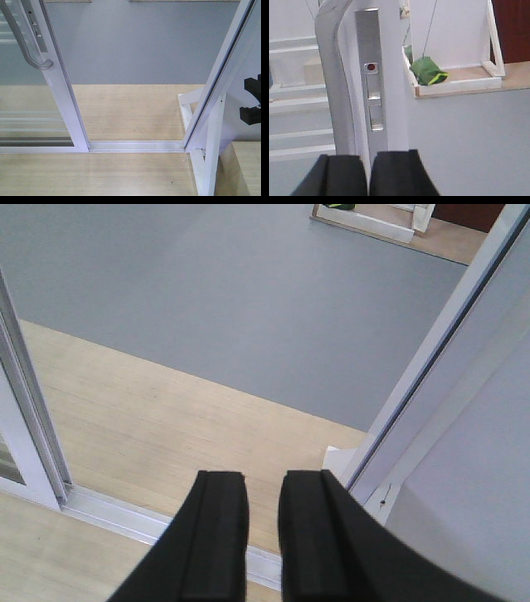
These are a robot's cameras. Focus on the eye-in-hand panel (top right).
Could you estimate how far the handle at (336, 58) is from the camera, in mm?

Around 377 millimetres.

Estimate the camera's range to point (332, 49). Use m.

About 0.375 metres.

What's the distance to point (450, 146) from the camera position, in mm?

Roughly 2147 millimetres from the viewpoint.

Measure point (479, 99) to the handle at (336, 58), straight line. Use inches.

It comes to 95.6 inches.

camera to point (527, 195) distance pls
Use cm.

Point (527, 195) sits about 172.0 centimetres away.

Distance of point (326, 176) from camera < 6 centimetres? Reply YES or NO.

NO

